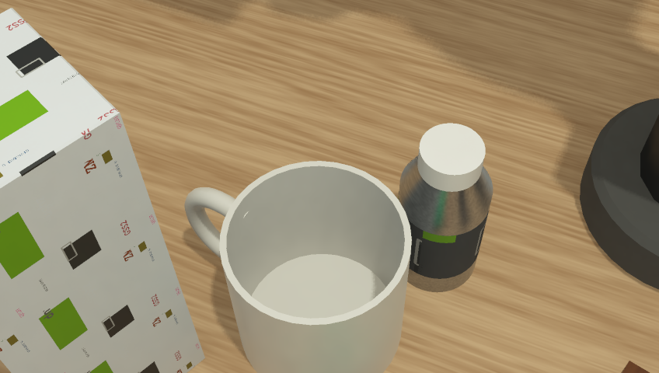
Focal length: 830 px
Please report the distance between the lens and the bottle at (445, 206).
That's 38.3 cm.
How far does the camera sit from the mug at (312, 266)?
The depth is 44.8 cm.
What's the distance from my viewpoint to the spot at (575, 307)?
43.5 cm.
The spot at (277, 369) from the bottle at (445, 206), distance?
Estimated: 11.0 cm.
